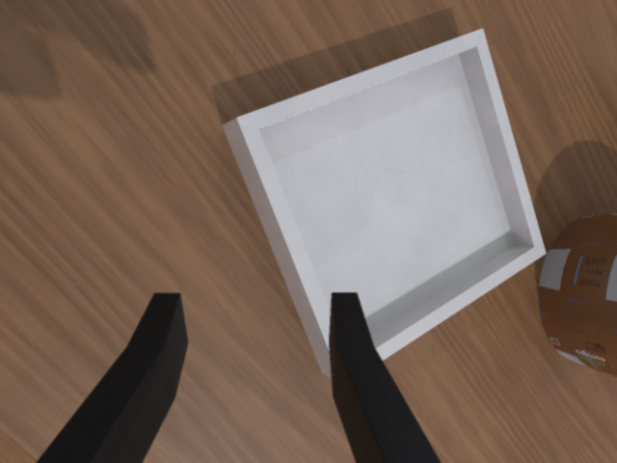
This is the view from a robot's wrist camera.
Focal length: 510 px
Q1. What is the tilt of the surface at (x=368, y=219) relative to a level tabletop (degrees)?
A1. approx. 0°

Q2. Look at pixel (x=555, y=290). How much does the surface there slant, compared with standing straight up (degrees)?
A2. approx. 5°

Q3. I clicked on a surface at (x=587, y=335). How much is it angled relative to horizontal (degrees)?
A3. approx. 87°

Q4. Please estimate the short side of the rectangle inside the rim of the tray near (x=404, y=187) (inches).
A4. approx. 5 inches

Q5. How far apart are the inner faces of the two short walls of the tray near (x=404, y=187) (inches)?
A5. approx. 6 inches

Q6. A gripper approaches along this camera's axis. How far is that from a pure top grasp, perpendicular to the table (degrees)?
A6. approx. 26°

